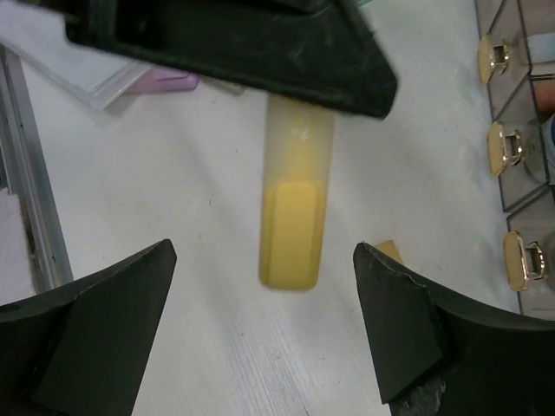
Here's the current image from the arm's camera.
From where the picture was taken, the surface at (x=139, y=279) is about 4.5in away.
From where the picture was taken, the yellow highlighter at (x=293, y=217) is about 4.6in away.
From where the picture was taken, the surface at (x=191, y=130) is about 13.8in away.
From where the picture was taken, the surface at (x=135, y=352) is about 4.4in away.
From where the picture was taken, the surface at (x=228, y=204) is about 12.5in away.
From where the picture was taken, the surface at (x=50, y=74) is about 16.2in away.
